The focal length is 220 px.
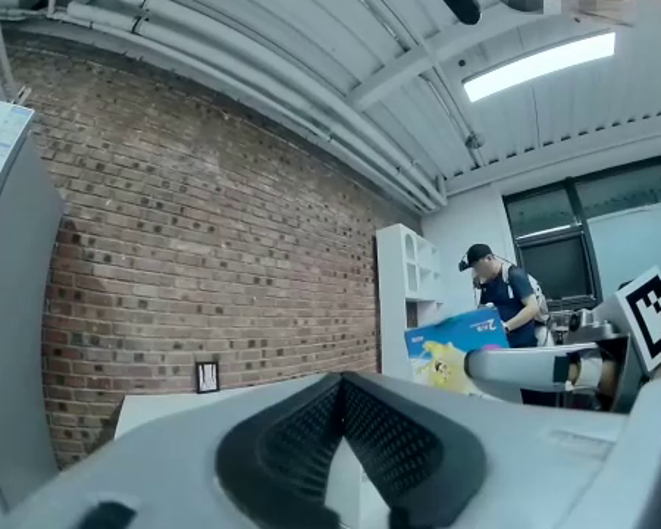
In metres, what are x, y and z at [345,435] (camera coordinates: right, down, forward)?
(0.007, 0.089, 0.097)

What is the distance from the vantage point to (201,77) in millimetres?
1098

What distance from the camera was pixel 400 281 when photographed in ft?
5.92

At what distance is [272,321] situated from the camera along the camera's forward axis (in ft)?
4.12

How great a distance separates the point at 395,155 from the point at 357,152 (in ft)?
1.17

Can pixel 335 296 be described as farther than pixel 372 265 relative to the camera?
No

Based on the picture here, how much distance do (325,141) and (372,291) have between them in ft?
4.62

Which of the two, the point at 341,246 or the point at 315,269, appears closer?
the point at 315,269

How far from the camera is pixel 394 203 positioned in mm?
2602

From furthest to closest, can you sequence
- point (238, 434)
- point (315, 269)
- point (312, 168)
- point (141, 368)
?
point (312, 168)
point (315, 269)
point (141, 368)
point (238, 434)

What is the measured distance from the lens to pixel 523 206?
2.29 m

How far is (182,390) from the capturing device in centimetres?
85.0

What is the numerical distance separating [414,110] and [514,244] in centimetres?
199.7

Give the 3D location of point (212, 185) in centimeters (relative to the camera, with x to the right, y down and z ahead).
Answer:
(-66.6, -44.3, 112.9)

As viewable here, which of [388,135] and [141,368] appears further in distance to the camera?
[388,135]

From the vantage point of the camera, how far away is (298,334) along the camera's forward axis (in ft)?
4.46

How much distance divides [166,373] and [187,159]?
3.616ft

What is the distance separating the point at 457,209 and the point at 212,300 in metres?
3.00

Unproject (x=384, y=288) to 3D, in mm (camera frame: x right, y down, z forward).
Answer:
(471, 214, 1899)

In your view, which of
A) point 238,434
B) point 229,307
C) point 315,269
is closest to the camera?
point 238,434

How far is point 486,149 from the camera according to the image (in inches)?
84.65

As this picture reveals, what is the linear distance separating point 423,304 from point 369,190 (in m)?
1.38

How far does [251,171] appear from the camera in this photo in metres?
1.33
